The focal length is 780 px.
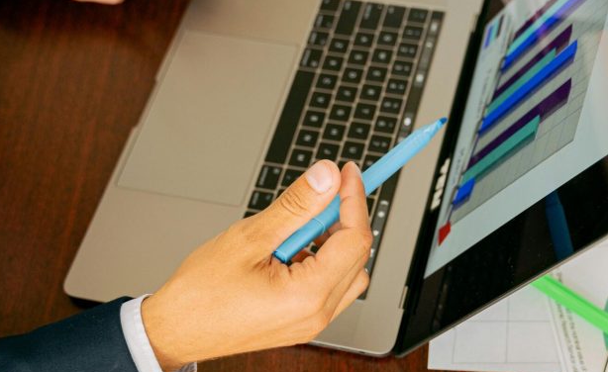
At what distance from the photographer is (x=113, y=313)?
63 centimetres

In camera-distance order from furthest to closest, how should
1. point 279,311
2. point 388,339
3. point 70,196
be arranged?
1. point 70,196
2. point 388,339
3. point 279,311

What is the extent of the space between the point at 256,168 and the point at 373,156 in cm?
12

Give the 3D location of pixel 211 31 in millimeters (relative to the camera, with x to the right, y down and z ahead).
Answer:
(-109, -182, 922)

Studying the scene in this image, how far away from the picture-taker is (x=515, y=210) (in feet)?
1.93

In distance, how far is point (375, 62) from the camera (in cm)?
86

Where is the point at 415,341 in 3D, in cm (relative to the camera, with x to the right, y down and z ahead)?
(9, 13, 65)

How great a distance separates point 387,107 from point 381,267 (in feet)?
0.64

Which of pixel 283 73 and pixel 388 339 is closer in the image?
pixel 388 339

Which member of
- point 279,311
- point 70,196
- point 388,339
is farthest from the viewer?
point 70,196

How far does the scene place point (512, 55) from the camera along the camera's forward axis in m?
0.75

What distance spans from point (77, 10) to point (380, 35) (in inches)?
15.1

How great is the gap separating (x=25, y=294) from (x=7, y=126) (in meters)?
0.22

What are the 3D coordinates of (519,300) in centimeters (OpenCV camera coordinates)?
(19, 10, 70)

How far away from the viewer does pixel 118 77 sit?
914mm

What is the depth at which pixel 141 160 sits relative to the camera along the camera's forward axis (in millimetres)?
828

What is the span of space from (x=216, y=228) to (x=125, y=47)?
0.96ft

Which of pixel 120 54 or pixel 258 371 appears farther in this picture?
pixel 120 54

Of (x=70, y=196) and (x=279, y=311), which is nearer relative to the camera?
(x=279, y=311)

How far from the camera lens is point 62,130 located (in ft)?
2.89

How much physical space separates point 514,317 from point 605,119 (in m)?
0.23

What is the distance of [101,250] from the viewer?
2.53ft

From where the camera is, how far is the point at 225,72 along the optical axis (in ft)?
2.90
